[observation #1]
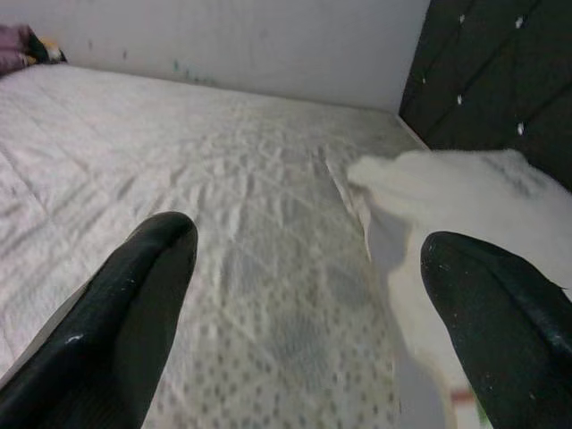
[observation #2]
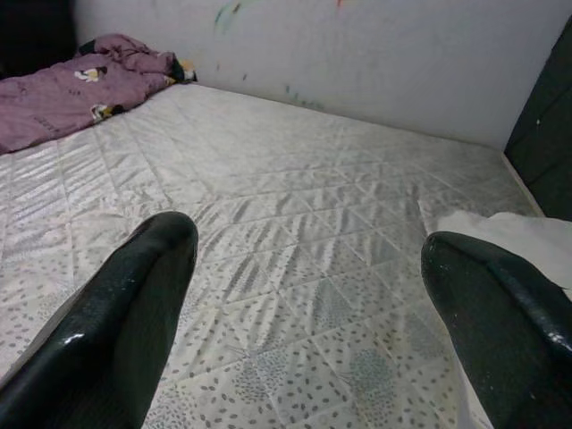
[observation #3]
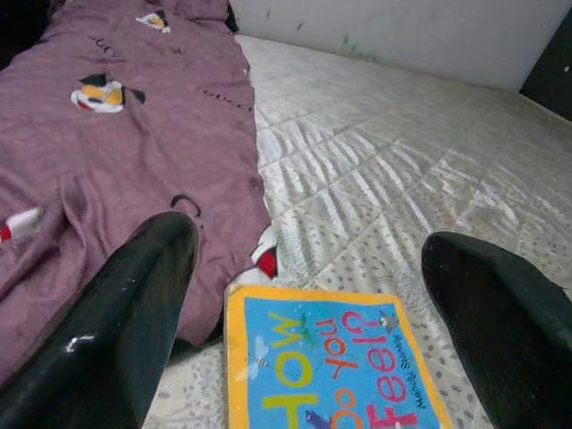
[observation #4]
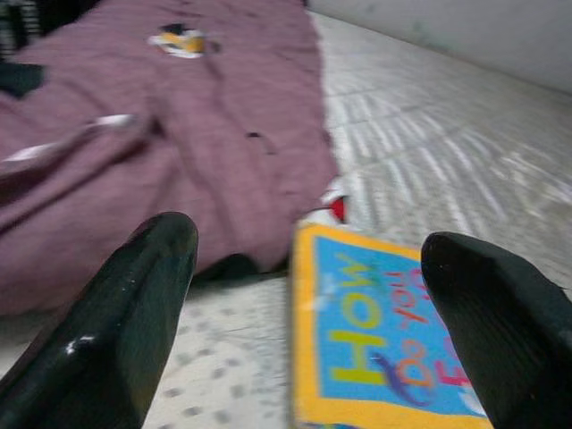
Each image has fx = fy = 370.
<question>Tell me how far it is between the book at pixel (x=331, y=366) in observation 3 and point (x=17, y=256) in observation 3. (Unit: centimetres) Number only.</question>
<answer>24.0</answer>
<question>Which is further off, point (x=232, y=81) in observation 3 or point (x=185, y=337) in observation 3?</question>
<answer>point (x=232, y=81) in observation 3</answer>
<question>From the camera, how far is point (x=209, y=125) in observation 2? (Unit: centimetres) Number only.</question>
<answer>113.7</answer>
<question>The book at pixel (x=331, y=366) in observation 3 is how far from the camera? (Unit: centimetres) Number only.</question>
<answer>30.1</answer>
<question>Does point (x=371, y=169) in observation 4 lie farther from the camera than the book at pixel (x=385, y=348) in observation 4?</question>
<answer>yes</answer>
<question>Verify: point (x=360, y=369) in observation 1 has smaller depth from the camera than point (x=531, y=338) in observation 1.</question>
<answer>no</answer>
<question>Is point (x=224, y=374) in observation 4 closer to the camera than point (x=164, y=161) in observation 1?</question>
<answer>yes</answer>
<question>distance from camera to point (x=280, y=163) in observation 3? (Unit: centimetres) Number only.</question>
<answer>58.1</answer>
